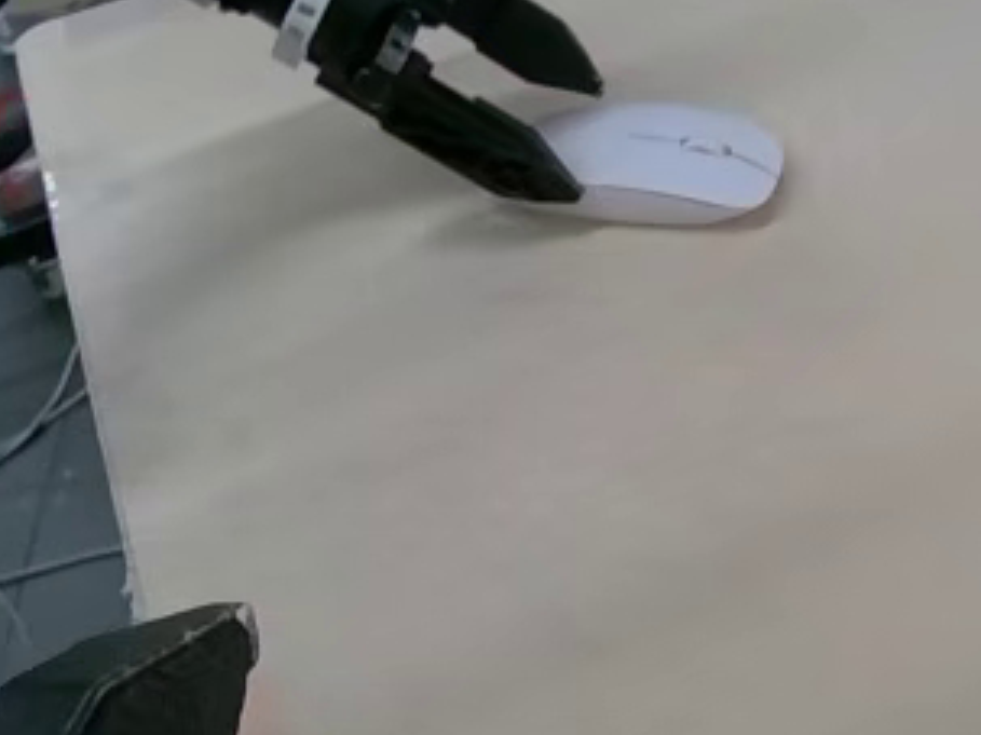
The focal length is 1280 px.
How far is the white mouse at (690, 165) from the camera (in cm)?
45.7
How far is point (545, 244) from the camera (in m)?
0.44
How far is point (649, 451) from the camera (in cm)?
36.5
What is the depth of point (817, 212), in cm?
43.7
